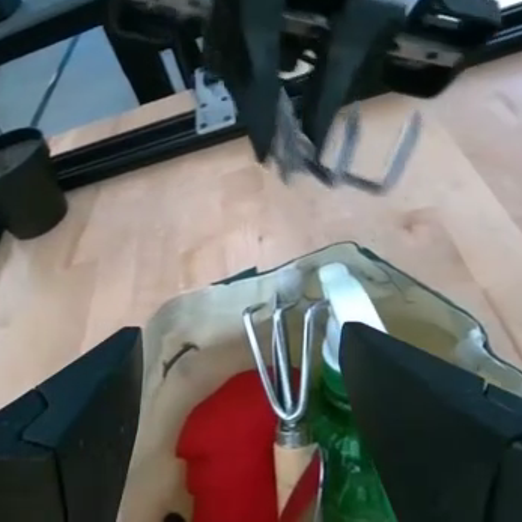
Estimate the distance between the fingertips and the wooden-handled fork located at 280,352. about 13 centimeters
